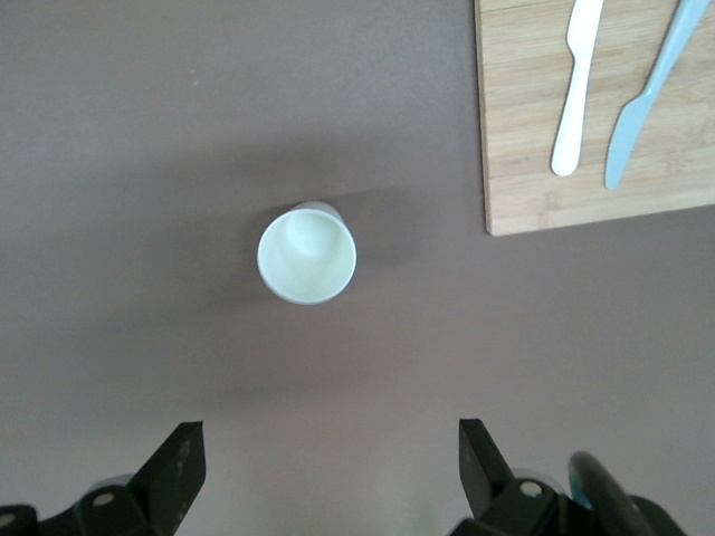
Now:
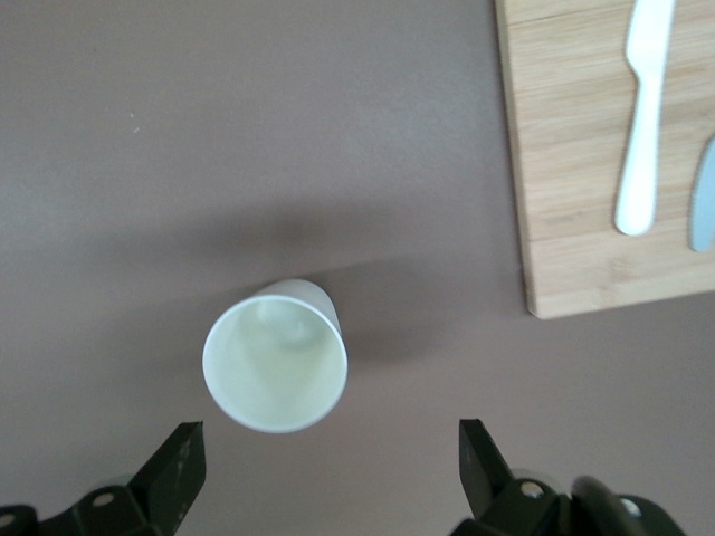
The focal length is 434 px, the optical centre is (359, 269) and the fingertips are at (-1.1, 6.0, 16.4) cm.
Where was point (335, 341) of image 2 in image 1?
[348, 244]
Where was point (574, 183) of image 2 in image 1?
[524, 135]
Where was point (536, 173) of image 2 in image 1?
[496, 127]
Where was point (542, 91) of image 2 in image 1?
[504, 64]
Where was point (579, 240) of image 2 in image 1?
[524, 178]
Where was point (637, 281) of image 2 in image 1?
[564, 210]
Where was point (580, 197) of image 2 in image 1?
[527, 146]
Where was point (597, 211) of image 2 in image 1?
[539, 157]
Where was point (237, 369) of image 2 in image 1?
[278, 264]
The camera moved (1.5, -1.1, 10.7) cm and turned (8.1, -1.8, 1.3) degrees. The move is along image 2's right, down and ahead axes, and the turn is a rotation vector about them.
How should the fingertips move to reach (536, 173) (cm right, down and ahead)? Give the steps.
Same point in image 1: (496, 127)
Lens distortion: small
Corrected for the turn = (496, 127) rotated by (-8.1, 1.8, -1.3) degrees = (503, 188)
Disparity in x = 503 - 536 = -33 px
Pixels from centre = 503 - 359 = 144 px
Depth = (focal length * move right - pixels from centre * move ahead) / disparity = (434 * 1.5 - 144 * 10.7) / (-33) = (651 - 1540.8) / (-33) = -889.8 / (-33) = 27.0 cm
Right of the camera = (x - centre x) * depth / focal length = (536 - 359) * 27.0 / 434 = 11.0 cm
Down from the camera = (y - centre y) * depth / focal length = (173 - 269) * 27.0 / 434 = -6.0 cm
From the fingertips = (right, down, depth) - fingertips = (11.0, -6.0, 27.0) - (-1.1, 6.0, 16.4) = (12.1, -12.0, 10.6) cm
Between the fingers? no
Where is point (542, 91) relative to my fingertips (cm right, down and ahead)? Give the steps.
Same point in image 1: (504, 64)
Lens distortion: small
Corrected for the turn = (504, 64) rotated by (-8.1, 1.8, -1.3) degrees = (507, 130)
Disparity in y = 130 - 91 = 39 px
Pixels from centre = 130 - 269 = -139 px
Depth = (focal length * move down - pixels from centre * move ahead) / disparity = (434 * (-1.1) - (-139) * 10.7) / 39 = (-477.4 - (-1487.3)) / 39 = 1009.9 / 39 = 25.9 cm
Right of the camera ≈ 11.0 cm
Down from the camera ≈ -10.8 cm
From the fingertips = (right, down, depth) - fingertips = (11.0, -10.8, 25.9) - (-1.1, 6.0, 16.4) = (12.1, -16.8, 9.5) cm
Between the fingers? no
